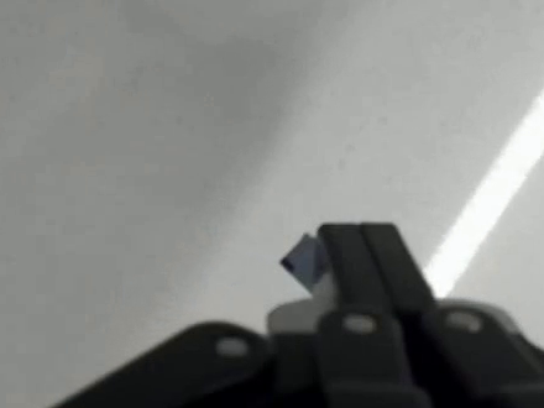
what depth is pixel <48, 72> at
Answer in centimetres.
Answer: That's 19.3 cm.
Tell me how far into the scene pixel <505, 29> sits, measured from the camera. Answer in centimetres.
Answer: Estimated at 20.6 cm.
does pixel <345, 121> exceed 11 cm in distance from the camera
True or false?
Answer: True.
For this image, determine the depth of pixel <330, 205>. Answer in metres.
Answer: Pixel <330, 205> sits about 0.212 m away.
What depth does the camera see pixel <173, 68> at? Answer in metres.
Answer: It's 0.197 m away.
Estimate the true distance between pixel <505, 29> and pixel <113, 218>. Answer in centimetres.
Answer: Best guess: 9.7 cm.
